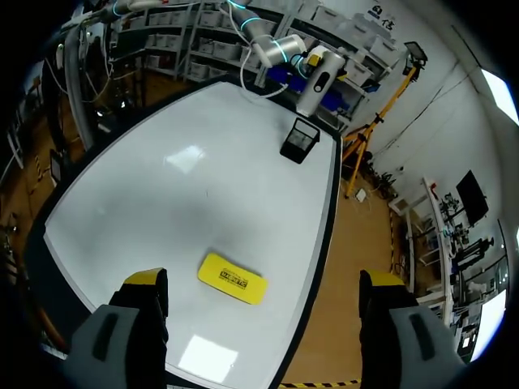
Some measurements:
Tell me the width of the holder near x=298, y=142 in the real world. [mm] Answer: 72 mm
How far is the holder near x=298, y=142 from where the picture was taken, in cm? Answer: 43.7 cm
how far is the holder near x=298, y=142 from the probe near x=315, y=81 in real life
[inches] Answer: 6.9 in
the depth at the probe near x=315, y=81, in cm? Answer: 30.7 cm
